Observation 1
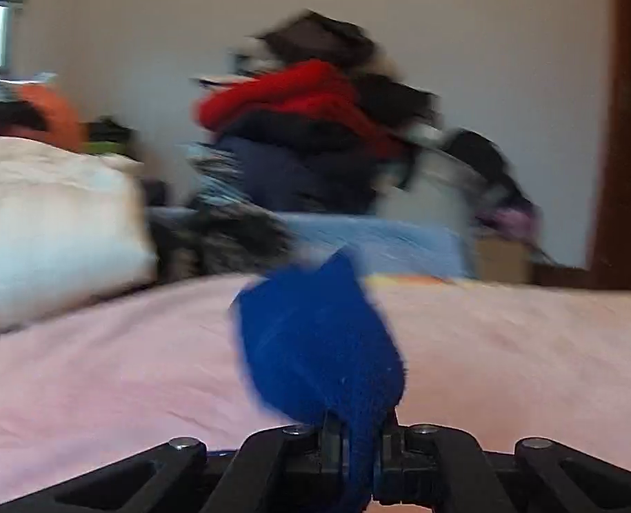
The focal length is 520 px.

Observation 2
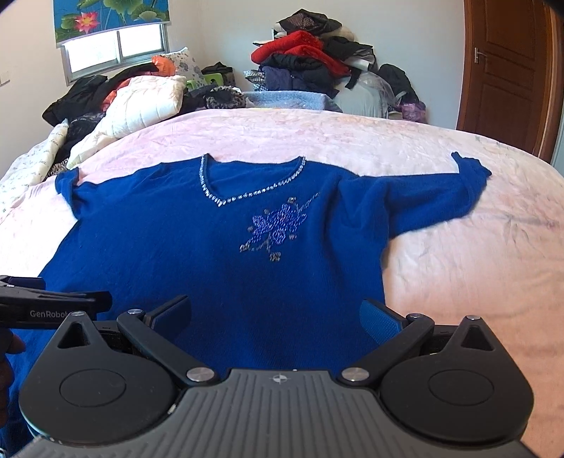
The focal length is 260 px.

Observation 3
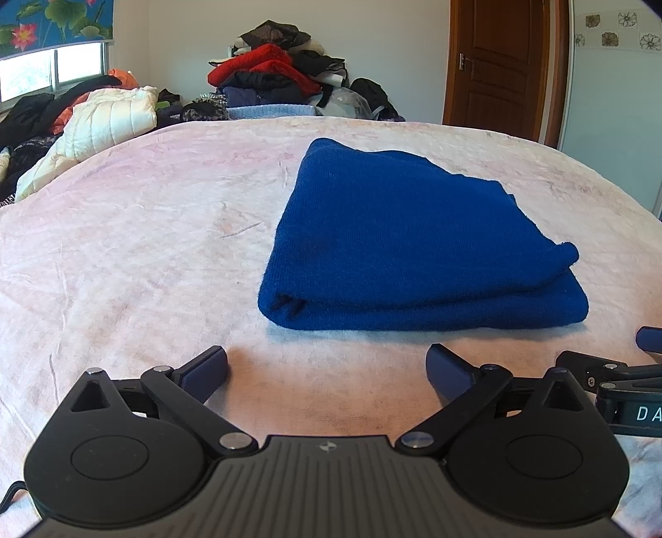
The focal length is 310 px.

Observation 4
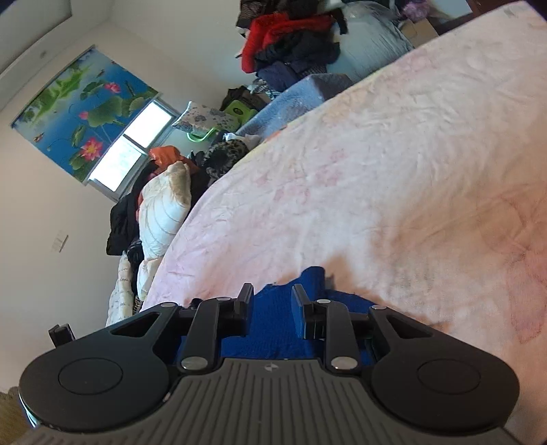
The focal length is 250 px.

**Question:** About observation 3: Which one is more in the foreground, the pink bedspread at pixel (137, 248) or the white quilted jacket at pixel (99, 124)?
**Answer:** The pink bedspread

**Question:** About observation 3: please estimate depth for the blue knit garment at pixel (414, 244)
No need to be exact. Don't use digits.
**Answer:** Nineteen centimetres

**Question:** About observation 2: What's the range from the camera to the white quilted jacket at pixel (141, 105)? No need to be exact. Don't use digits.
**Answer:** Seventy-one centimetres

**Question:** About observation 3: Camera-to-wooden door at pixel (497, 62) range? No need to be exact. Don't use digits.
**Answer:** One hundred sixty-seven centimetres

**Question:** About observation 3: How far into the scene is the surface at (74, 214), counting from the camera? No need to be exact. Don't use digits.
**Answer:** Twenty-eight centimetres

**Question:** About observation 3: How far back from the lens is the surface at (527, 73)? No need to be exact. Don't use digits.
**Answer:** One hundred sixty-five centimetres

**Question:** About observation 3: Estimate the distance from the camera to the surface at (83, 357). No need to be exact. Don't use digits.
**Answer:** Thirteen centimetres

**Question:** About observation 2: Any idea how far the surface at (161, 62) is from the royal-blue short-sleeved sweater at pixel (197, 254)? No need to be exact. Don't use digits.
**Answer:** One hundred nine centimetres

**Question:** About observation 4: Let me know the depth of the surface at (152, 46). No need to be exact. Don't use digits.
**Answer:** Two hundred nine centimetres

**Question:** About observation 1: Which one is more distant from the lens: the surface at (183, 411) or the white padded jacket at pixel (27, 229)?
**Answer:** The white padded jacket at pixel (27, 229)

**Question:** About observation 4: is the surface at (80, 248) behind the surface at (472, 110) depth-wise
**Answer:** Yes

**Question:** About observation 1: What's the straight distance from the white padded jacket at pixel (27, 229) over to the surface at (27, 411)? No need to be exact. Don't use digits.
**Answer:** Twenty-six centimetres

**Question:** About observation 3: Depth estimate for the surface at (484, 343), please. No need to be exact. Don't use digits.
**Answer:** Fifteen centimetres

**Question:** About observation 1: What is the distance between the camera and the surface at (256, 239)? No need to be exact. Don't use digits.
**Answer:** Sixty-eight centimetres

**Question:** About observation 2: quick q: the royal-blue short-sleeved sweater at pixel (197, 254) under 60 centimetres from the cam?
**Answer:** Yes

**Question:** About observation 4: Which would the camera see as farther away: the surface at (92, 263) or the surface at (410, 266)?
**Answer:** The surface at (92, 263)

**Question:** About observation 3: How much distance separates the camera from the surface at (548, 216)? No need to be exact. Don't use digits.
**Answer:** Thirty centimetres

